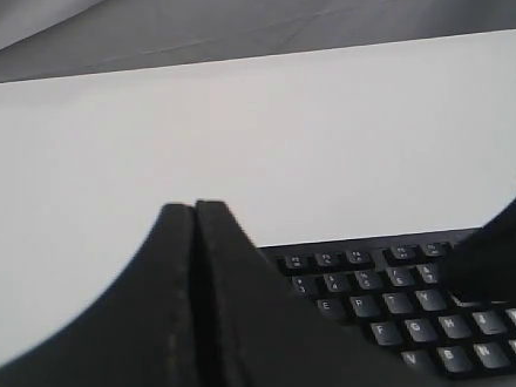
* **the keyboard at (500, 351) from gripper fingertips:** 26.3 cm.
